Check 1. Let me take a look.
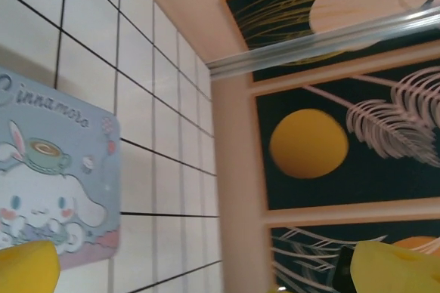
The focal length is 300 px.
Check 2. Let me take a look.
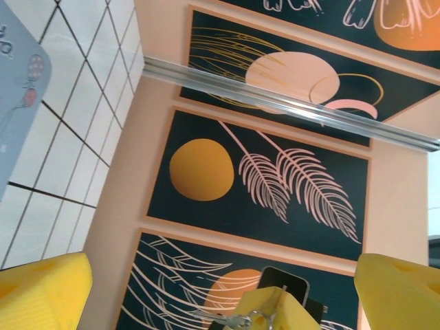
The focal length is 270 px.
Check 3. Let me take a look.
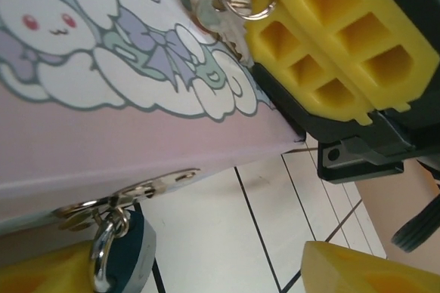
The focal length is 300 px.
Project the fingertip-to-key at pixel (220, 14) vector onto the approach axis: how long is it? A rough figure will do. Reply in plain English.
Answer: Roughly 2cm.
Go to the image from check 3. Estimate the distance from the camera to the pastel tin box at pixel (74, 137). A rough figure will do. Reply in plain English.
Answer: I'd say 4cm.
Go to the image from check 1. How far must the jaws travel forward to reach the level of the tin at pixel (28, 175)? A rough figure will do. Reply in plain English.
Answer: About 9cm, forward only.
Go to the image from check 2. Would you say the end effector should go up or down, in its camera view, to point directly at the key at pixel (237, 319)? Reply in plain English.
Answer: Looks like down.
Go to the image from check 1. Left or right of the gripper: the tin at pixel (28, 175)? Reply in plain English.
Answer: I'm going with left.
